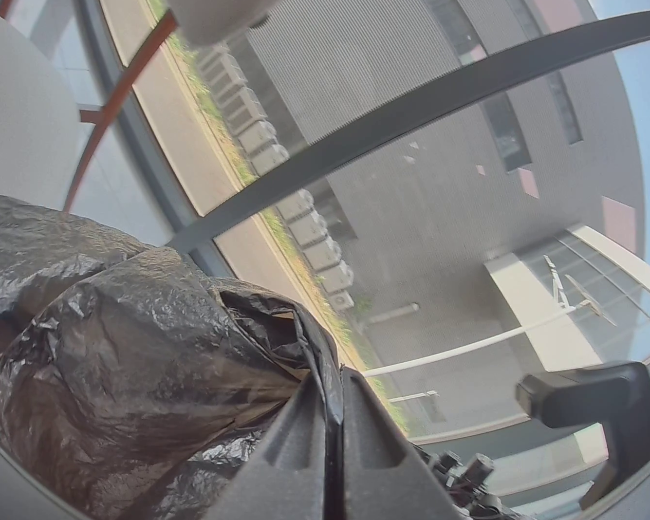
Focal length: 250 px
Seen from the camera, which is farther off, the point at 234,235 or the point at 306,62?
A: the point at 306,62
B: the point at 234,235
-> B: the point at 234,235
distance camera the point at 122,197
A: 1.28 m
B: 0.63 m
C: 0.31 m
D: 2.57 m
-> B: 0.63 m
The point at 348,242 and the point at 371,34: which one is nearer to the camera?
A: the point at 371,34
B: the point at 348,242
-> A: the point at 371,34
Depth to the point at 156,160, please.
A: 1.31 m
B: 0.71 m
-> B: 0.71 m
